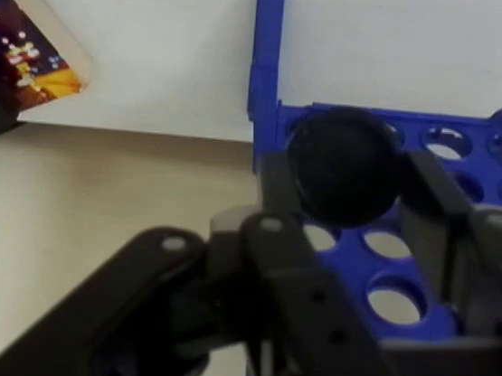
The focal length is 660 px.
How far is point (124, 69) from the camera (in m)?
0.41
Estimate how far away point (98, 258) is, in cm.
41.7
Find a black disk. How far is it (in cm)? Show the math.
Position in the image: (343, 168)
Edges: (330, 108), (365, 224)
Size in the image = √((365 - 330)² + (224 - 108)²) = 121 px
Physical size ≈ 3.1 cm
Depth = focal length × physical size / size in the image = 660 × 3.1 / 121 = 16.9 cm
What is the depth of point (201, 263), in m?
0.12
